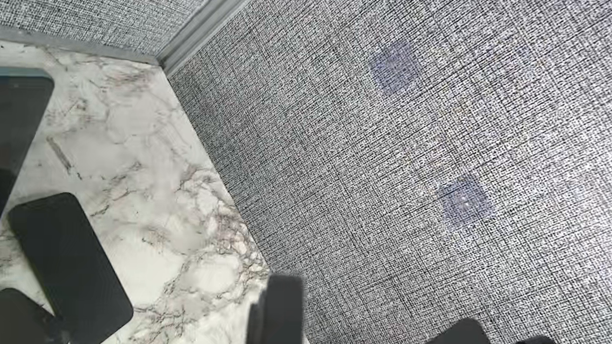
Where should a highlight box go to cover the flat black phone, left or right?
Left
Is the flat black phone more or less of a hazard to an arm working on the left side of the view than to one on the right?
More
